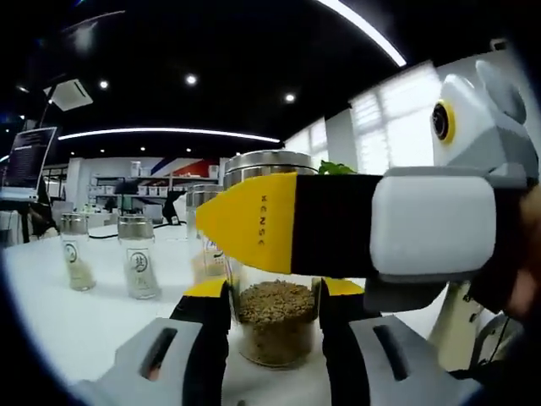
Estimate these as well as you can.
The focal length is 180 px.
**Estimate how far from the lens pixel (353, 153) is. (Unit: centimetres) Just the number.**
255.2

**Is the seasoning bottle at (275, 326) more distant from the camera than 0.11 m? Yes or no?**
no

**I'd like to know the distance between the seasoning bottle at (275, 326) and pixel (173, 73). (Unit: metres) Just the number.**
3.228

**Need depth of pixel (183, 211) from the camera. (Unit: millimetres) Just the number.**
1162

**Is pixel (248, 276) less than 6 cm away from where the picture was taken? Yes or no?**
no

